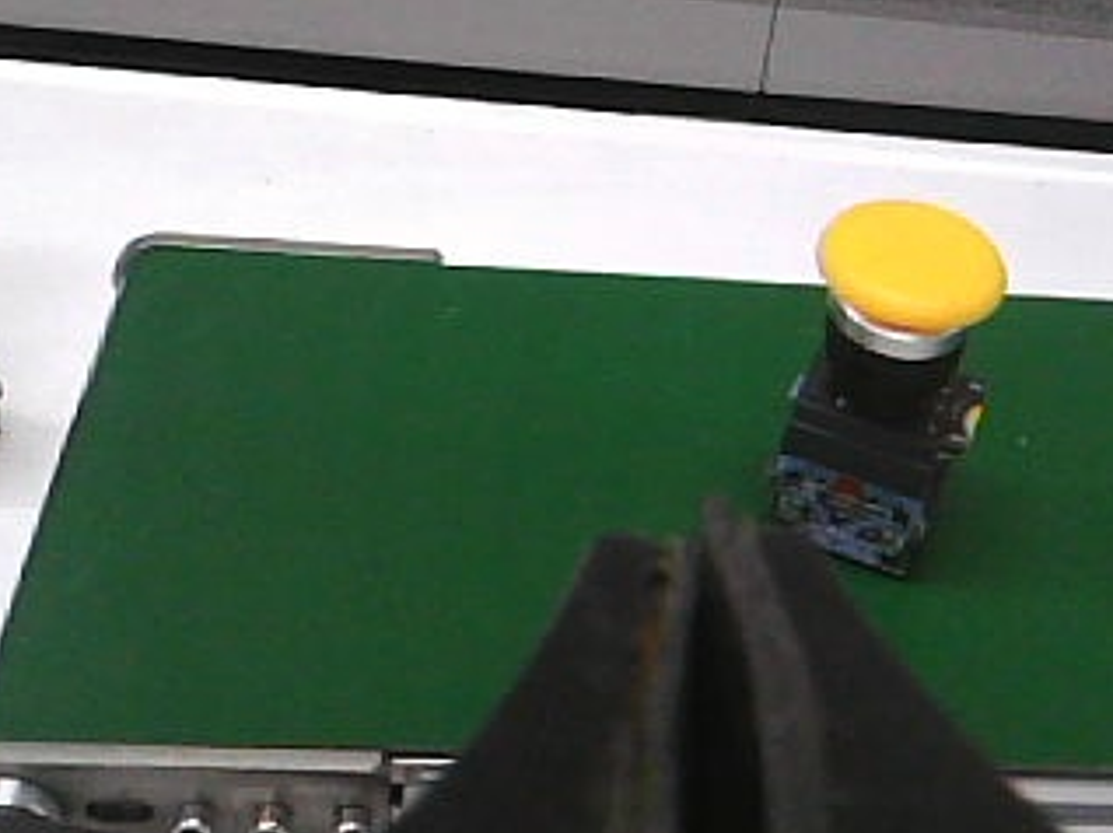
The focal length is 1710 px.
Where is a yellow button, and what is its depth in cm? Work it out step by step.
Position in the image: (908, 267)
Opposite edges: (819, 243), (1003, 289)
Size in the image = sqrt((1003 - 819)^2 + (289 - 243)^2) = 190 px
True size ≈ 3.7 cm
Distance from the camera = focal length * true size / size in the image = 1710 * 3.7 / 190 = 33.3 cm
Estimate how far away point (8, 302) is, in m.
0.512
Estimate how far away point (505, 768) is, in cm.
8.4
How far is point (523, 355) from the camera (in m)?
0.415
